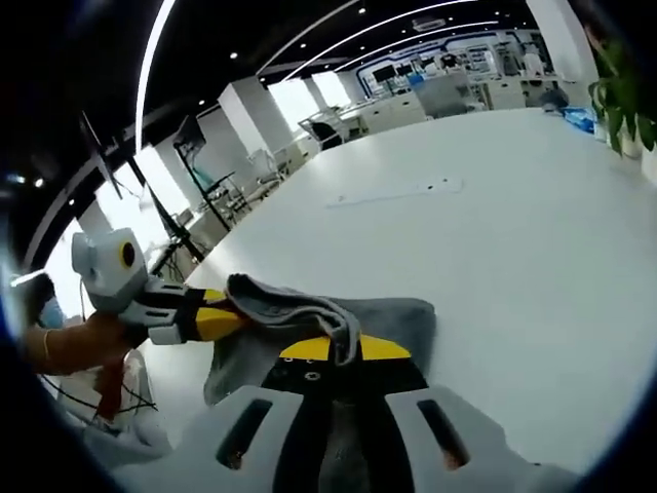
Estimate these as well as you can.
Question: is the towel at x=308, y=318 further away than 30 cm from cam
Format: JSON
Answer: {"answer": false}

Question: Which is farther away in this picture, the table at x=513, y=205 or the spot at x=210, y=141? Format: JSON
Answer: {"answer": "spot at x=210, y=141"}

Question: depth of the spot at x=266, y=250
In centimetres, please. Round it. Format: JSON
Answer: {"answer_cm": 46}

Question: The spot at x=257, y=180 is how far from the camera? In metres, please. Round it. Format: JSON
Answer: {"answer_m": 3.08}

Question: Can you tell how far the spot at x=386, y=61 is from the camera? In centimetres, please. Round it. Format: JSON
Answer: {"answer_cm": 476}

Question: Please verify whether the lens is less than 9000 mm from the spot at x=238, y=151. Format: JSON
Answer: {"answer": true}

